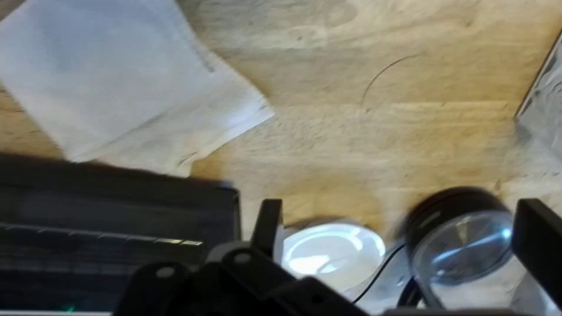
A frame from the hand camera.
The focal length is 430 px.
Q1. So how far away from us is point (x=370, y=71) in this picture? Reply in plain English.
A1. By my estimate, point (x=370, y=71) is 16 in from the camera.

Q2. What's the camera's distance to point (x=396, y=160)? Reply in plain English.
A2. Measured from the camera, point (x=396, y=160) is 19 in away.

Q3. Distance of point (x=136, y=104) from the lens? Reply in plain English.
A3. Point (x=136, y=104) sits 16 in from the camera.

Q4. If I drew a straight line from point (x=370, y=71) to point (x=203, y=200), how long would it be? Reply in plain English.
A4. The distance of point (x=370, y=71) from point (x=203, y=200) is about 9 in.

